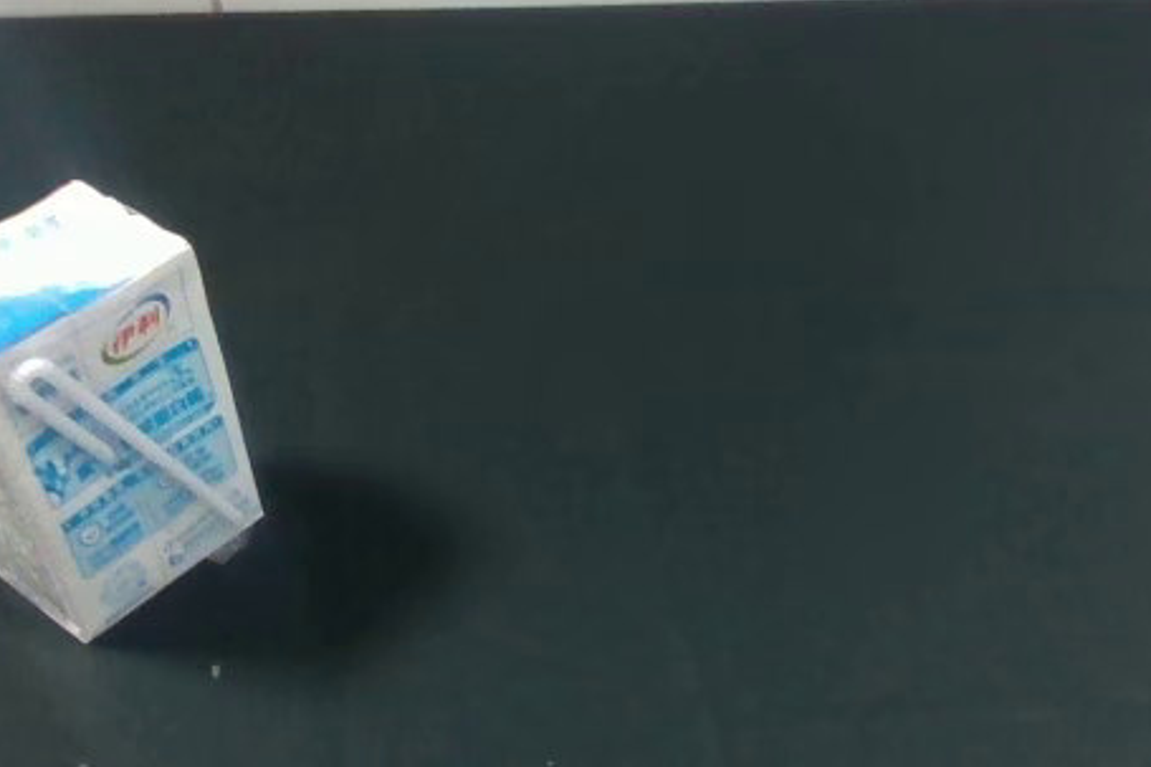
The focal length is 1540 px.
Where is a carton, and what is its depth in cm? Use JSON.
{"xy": [54, 348], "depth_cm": 36.1}
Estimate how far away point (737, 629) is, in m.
0.45
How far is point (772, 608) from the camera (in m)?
0.45
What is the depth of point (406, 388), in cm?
50.2
